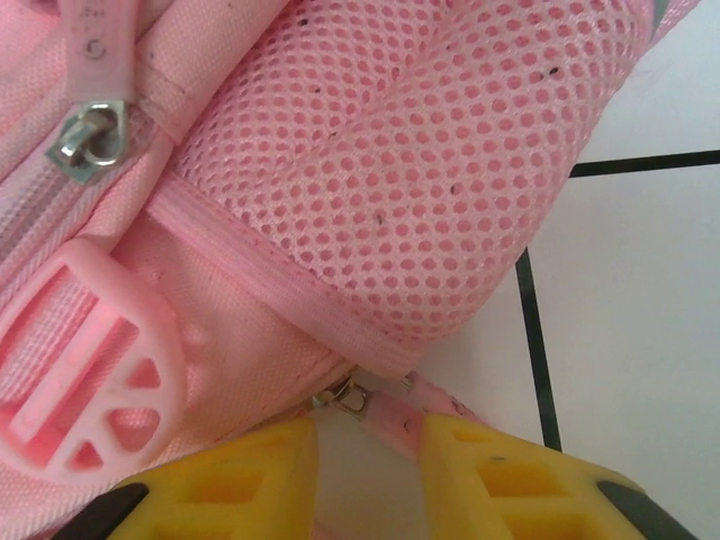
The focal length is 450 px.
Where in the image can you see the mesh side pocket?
(426,169)

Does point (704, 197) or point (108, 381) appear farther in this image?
point (704, 197)

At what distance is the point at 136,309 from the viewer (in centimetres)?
7.0

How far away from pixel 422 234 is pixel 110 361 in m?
0.05

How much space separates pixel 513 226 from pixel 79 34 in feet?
0.25

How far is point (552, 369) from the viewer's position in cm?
11.0

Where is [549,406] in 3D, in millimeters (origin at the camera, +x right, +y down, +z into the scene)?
(46, 32, 108)

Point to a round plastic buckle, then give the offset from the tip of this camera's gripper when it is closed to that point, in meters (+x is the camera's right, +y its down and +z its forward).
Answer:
(79, 360), offset (-0.046, -0.021, -0.024)

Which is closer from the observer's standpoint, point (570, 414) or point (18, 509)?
point (18, 509)

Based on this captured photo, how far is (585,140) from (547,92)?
0.01m

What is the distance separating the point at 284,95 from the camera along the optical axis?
0.269ft

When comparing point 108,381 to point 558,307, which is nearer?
point 108,381

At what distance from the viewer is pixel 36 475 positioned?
2.64 inches

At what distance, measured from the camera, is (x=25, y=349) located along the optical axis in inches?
2.85

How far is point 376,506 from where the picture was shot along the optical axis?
104mm

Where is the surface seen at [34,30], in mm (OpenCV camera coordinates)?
(-57, -43, 78)

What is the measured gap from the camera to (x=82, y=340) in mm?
70

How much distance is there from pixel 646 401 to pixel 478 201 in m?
0.07

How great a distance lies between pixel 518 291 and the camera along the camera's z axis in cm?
11.4
